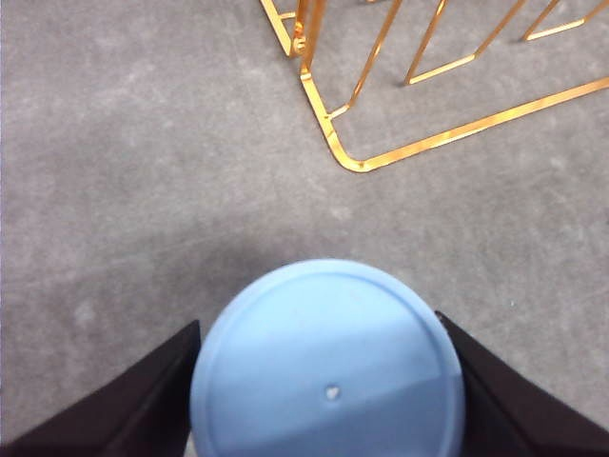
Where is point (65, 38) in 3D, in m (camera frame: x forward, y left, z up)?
(0.224, 0.130, 0.098)

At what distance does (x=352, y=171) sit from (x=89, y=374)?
0.497 feet

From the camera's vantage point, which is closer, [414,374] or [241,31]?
[414,374]

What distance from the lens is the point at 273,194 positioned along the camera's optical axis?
216 mm

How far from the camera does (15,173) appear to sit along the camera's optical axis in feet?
0.661

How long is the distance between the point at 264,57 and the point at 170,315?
0.470 ft

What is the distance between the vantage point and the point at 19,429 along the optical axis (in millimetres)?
174

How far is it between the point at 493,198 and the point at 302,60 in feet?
0.408

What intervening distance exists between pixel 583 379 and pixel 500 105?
15.0 cm

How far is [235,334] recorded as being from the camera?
0.089 m

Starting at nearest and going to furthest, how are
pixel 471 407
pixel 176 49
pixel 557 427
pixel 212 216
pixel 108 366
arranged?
1. pixel 557 427
2. pixel 471 407
3. pixel 108 366
4. pixel 212 216
5. pixel 176 49

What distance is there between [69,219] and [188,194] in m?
0.054

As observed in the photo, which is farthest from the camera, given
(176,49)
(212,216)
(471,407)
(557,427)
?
(176,49)

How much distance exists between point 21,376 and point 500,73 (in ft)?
0.935

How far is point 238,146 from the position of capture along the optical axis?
0.722 ft

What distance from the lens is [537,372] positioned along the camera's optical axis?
20.9 cm

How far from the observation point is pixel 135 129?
8.47 inches

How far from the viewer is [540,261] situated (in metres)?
0.225

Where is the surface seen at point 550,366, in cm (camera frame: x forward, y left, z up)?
(21.1, -11.3, -6.7)

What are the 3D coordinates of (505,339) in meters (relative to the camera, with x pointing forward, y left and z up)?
(0.211, -0.092, -0.054)

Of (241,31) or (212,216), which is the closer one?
(212,216)

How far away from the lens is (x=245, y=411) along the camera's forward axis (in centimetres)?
8.5

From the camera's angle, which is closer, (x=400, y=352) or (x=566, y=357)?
(x=400, y=352)
